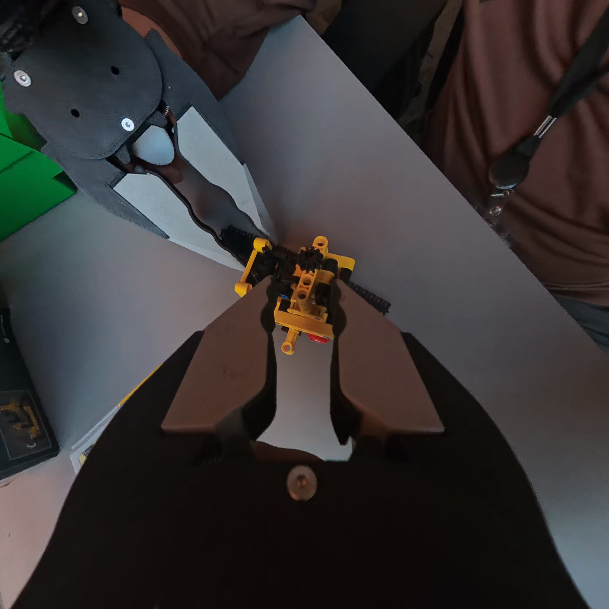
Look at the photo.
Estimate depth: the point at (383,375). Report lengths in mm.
77 millimeters
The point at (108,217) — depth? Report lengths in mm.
243 millimeters
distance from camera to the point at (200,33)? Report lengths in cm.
22.5 centimeters
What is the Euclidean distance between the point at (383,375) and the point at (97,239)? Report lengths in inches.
11.2 inches
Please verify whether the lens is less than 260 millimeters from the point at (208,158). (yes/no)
Yes
